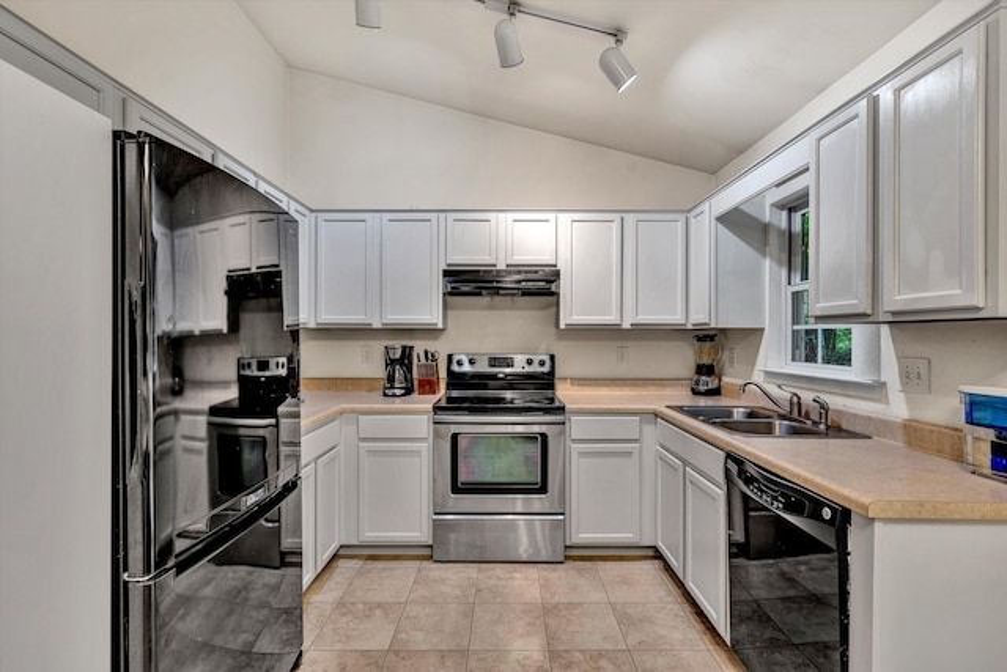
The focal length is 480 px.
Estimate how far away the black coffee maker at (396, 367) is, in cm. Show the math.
Edge pixels: (398, 344), (398, 396)
Actual size ≈ 35.3 cm
Size in pixels = 396 − 344 = 52 px
Depth = focal length × actual size ÷ size in pixels = 480 × 35.3 ÷ 52 = 325.8 cm
